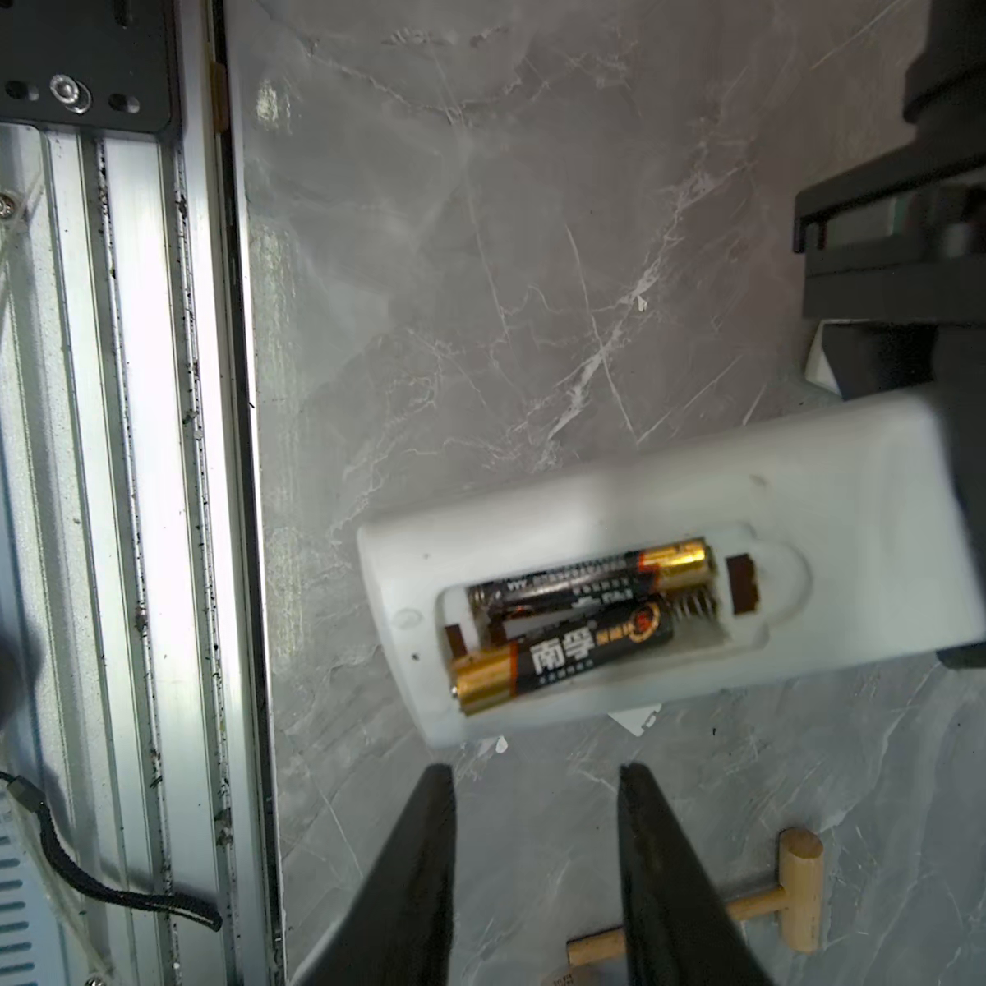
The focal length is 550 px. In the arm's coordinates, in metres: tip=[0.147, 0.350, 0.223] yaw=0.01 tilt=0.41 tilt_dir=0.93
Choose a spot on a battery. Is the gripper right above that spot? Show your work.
Battery: pixel (541, 659)
Going straight down, the gripper lands at: (520, 735)
Gap right in the picture ≈ 0.003 m
Gap up in the picture ≈ 0.016 m
Picture right, in the arm's axes = (cos(yaw), sin(yaw)) = (cos(0.01), sin(0.01)) = (1.000, 0.010)
Picture up, in the arm's axes = (-sin(yaw), cos(yaw)) = (-0.010, 1.000)
Move = gap right × picture right + gap up × picture up = 0.003 × (1.000, 0.010) + 0.016 × (-0.010, 1.000) = (0.003, 0.016) m
New position = tip + move = (0.147, 0.350) + (0.003, 0.016) = (0.150, 0.366) m
Distance to move = √(0.003² + 0.016²) = 0.016 m
Lined up (within 0.02 m)? 0.016 < 0.02, so yes
